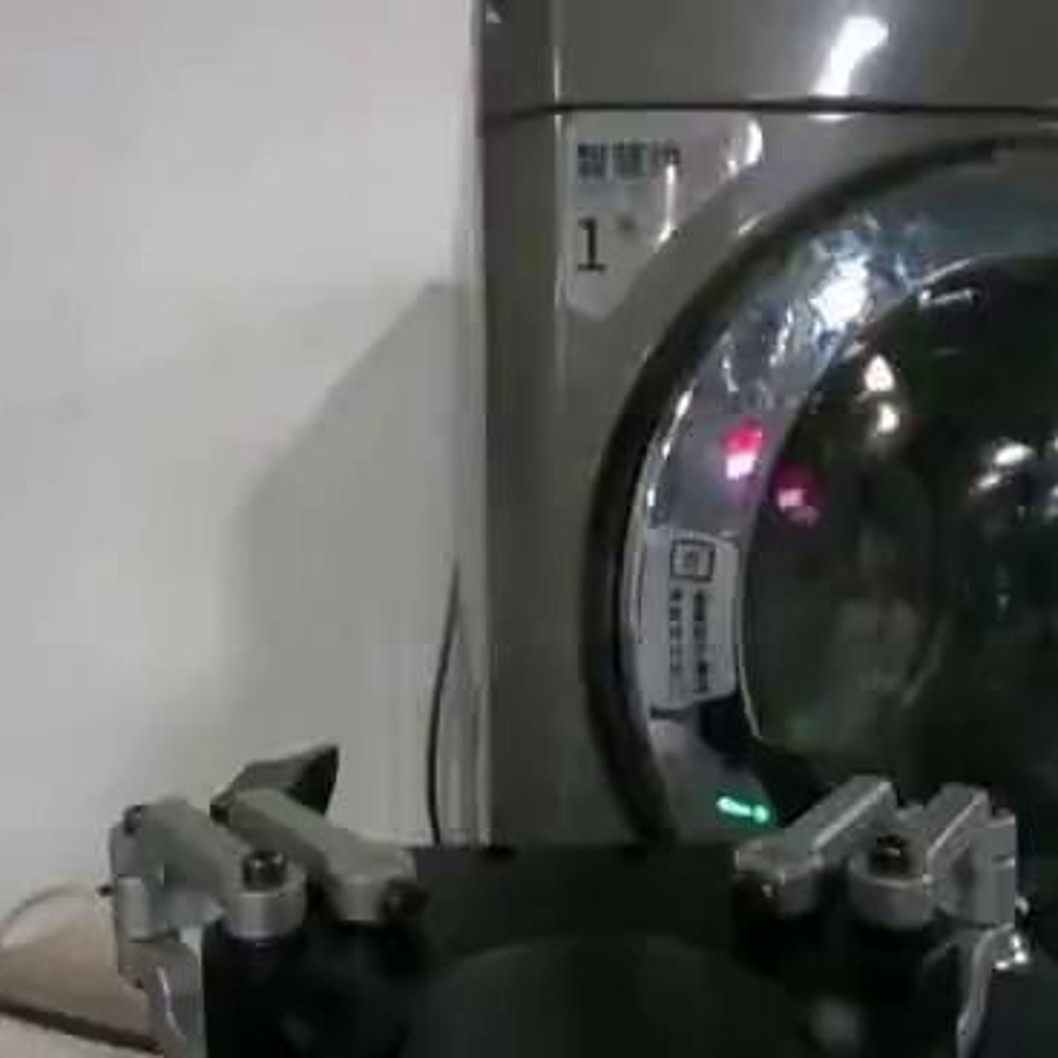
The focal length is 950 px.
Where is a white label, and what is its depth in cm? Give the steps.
Location: (691, 559)
Endpoints: (686, 706), (690, 534)
Size in the image = √((690 - 686)² + (706 - 534)²) = 172 px
Actual size ≈ 10.1 cm
Depth = focal length · actual size / size in the image = 950 · 10.1 / 172 = 55.8 cm
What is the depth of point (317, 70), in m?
1.456
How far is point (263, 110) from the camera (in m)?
1.446
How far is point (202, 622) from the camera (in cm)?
140.3
